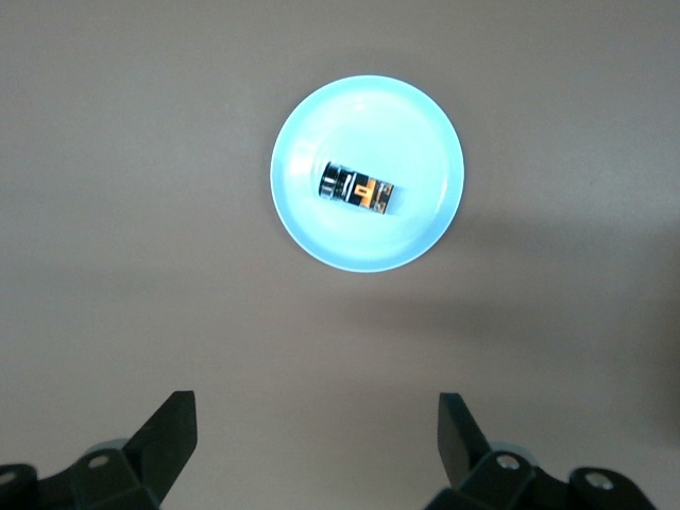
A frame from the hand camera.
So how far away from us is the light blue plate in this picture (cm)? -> 40.1 centimeters
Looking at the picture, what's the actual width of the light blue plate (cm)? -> 18.4 centimeters
